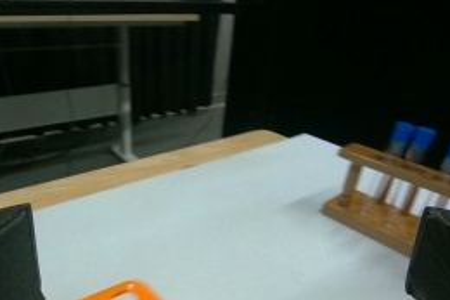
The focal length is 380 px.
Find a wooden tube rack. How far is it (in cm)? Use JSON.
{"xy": [360, 210], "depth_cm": 44.5}
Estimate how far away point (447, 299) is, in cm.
7.7
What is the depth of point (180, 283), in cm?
34.4
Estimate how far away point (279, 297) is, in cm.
33.5
